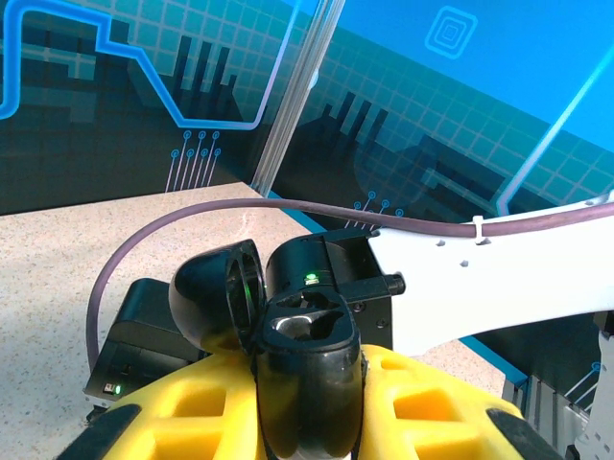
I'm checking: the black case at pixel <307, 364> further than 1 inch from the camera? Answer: Yes
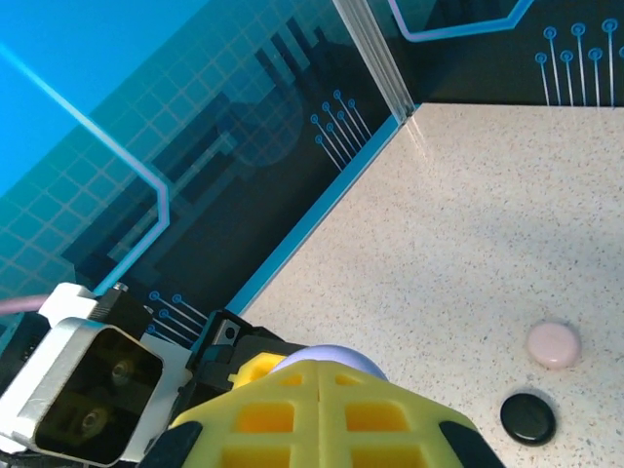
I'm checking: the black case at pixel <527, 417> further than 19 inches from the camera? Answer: No
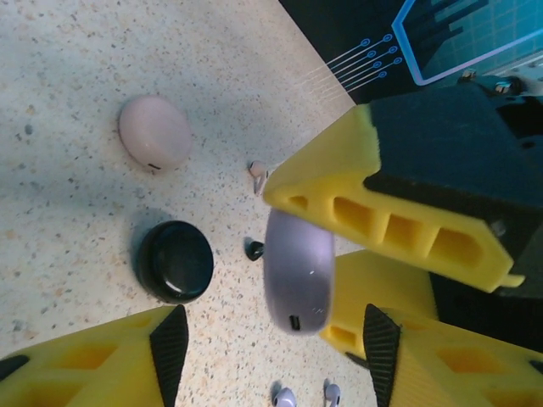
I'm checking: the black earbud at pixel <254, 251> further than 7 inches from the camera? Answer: Yes
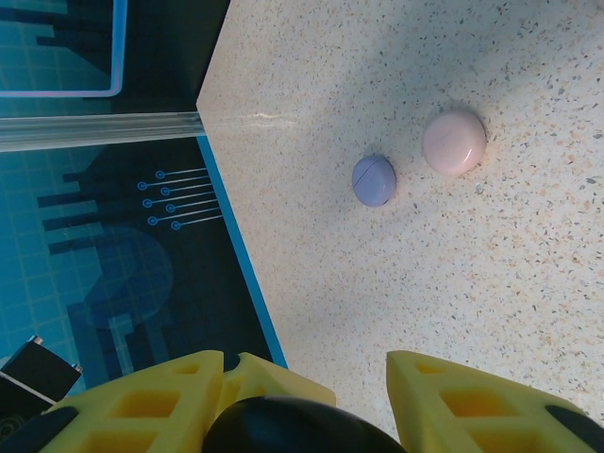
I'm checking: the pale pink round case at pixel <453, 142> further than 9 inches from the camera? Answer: Yes
